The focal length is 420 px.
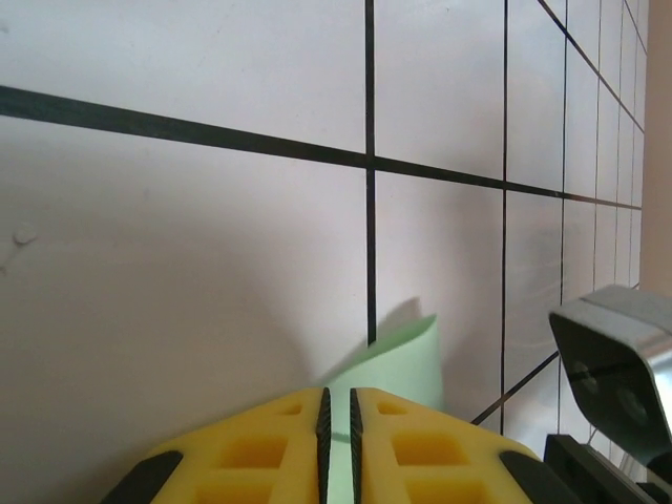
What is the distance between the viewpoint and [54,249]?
60 millimetres

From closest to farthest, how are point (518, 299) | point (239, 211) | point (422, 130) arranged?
point (239, 211) → point (422, 130) → point (518, 299)

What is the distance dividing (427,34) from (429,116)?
26 millimetres

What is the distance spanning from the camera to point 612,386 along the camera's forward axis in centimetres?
11.5

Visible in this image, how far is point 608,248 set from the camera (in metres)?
0.38

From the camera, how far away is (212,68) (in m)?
0.08

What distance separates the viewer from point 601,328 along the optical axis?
110mm

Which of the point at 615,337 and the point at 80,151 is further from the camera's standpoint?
the point at 615,337

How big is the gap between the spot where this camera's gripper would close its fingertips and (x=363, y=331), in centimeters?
2.6

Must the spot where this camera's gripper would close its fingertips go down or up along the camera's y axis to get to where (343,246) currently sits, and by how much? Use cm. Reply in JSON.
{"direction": "up", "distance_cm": 3.6}

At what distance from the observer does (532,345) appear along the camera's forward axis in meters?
0.23

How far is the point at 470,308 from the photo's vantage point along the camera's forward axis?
0.17 meters

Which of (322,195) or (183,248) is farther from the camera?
(322,195)

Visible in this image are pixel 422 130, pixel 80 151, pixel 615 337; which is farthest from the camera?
pixel 422 130

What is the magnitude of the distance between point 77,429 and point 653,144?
0.73 meters

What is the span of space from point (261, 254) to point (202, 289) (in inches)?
0.60

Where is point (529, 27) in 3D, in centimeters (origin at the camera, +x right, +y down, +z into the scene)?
(9.8, -11.4, 20.6)

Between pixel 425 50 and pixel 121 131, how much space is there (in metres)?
0.10

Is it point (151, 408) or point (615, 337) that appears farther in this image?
point (615, 337)

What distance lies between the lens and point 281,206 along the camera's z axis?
9.2 cm

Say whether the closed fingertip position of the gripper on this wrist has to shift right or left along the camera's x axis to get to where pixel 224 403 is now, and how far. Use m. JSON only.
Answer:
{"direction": "left", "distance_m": 0.023}

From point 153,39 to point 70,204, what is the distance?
0.103 feet

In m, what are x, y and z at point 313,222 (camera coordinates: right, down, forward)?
(-0.005, -0.008, 0.099)

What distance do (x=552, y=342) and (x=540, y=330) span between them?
0.03m

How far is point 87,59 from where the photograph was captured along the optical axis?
2.46 inches

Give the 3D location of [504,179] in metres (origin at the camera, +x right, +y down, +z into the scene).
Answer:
(0.077, -0.034, 0.187)

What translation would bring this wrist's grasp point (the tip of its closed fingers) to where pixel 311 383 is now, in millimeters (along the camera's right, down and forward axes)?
(-7, -3, 7)
